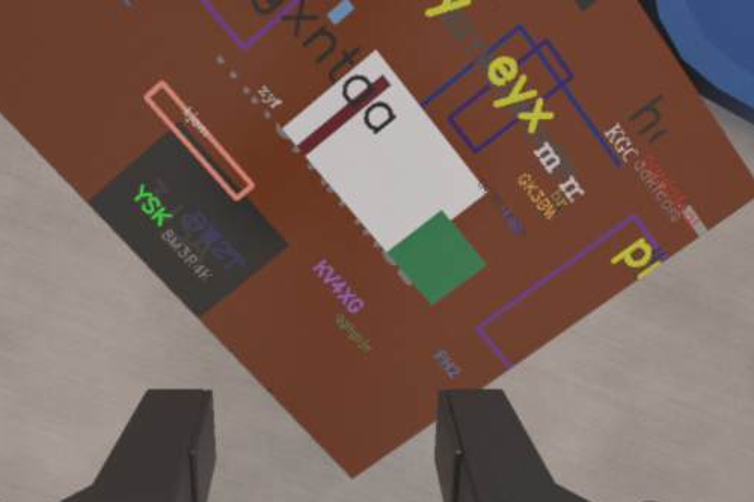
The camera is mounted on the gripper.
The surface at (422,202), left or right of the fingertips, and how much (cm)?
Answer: 2.2 centimeters right
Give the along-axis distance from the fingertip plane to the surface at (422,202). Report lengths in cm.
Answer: 6.4 centimeters
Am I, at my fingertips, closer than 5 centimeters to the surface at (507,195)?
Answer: nope
